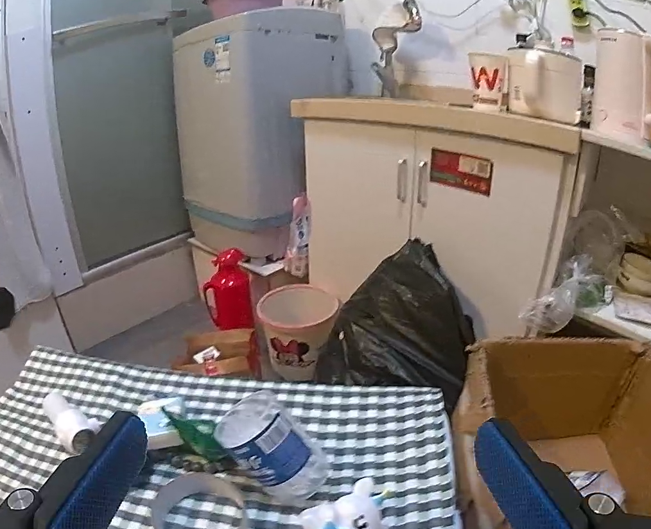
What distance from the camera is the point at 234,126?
1.082 metres

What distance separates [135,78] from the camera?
3.859 feet

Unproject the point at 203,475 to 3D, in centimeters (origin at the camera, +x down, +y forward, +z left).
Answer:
(18.1, 29.7, 10.5)

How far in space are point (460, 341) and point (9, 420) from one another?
2.653ft

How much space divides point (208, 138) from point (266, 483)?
3.669ft

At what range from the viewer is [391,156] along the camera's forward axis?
2.962 feet

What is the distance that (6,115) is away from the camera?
0.848m

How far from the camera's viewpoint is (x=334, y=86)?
121.7cm

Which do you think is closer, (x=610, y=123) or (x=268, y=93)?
(x=610, y=123)

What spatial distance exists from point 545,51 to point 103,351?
1.619 meters

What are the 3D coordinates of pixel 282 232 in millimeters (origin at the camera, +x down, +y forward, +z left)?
(-101, 1254, 134)

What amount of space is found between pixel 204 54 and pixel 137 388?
101.6cm

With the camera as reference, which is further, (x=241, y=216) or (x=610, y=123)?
(x=241, y=216)

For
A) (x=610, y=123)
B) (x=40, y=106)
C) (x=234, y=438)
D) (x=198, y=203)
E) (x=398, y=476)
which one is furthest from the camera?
(x=198, y=203)

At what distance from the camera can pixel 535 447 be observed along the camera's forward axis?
0.385 m

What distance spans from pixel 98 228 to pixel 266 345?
73.9 cm

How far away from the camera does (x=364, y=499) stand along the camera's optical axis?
26.7 cm

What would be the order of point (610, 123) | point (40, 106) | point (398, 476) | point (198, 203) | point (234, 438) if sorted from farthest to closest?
point (198, 203) → point (40, 106) → point (610, 123) → point (398, 476) → point (234, 438)

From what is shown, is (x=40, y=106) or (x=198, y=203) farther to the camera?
(x=198, y=203)

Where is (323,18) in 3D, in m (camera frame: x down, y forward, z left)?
(-0.787, 1.094, 0.001)

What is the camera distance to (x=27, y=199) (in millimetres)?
1004

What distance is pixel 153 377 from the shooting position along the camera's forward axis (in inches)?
17.79

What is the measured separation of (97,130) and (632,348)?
4.846 feet
